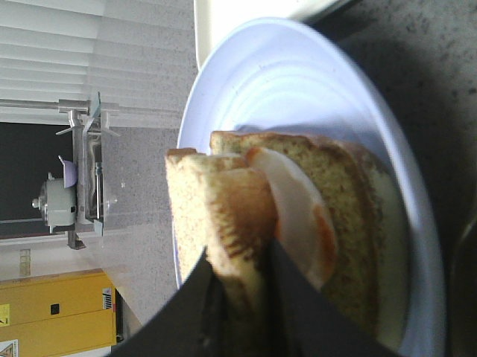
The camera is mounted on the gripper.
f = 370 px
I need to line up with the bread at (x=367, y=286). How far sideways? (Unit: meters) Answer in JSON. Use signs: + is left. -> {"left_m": -0.040}
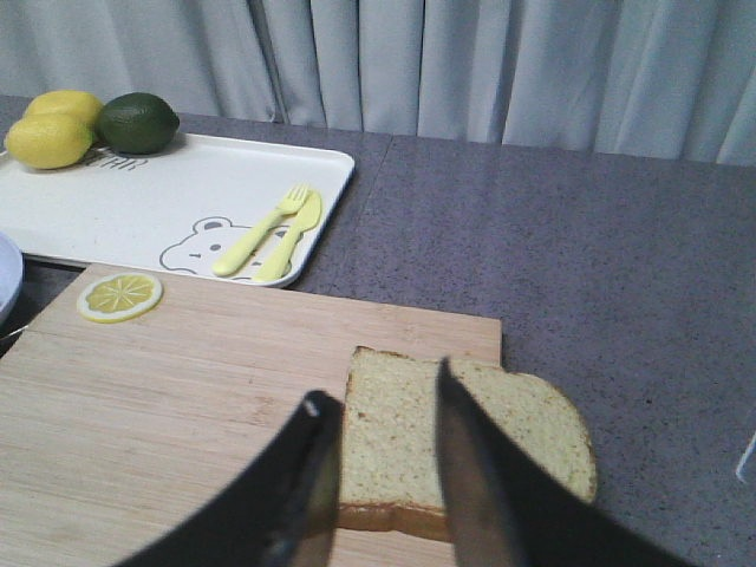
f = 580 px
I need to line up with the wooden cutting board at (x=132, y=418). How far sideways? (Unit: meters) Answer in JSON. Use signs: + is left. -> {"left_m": 0.148}
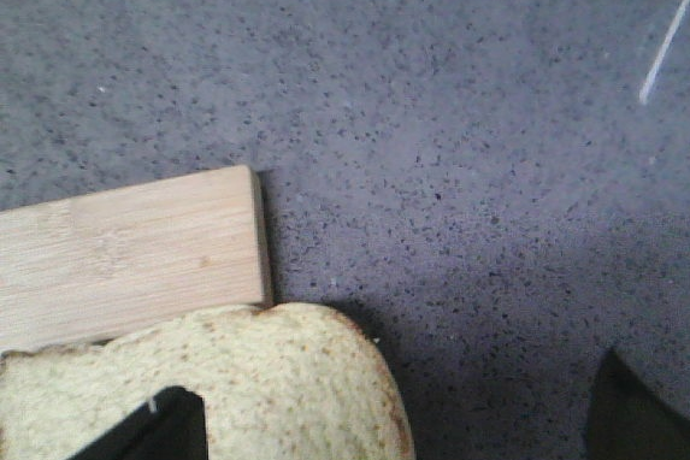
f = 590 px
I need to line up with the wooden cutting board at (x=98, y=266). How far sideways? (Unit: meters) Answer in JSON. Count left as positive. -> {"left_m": 0.125}
